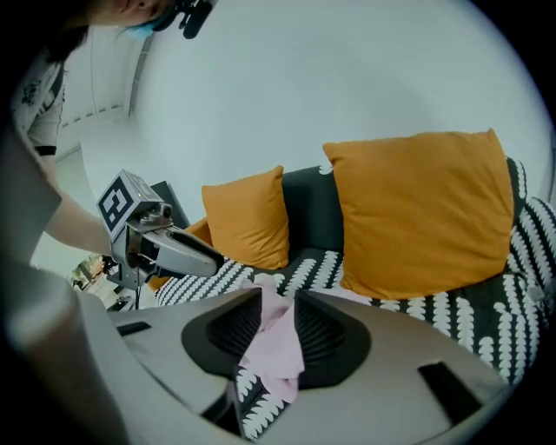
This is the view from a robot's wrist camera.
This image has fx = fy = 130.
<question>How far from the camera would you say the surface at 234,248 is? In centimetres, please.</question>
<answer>Roughly 53.7 cm</answer>
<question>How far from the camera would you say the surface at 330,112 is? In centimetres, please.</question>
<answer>Roughly 40.9 cm</answer>
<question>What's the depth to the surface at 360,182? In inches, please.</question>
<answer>Roughly 10.4 in</answer>
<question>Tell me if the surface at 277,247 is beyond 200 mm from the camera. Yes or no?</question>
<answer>Yes</answer>
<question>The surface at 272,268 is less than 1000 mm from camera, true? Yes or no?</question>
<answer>Yes</answer>
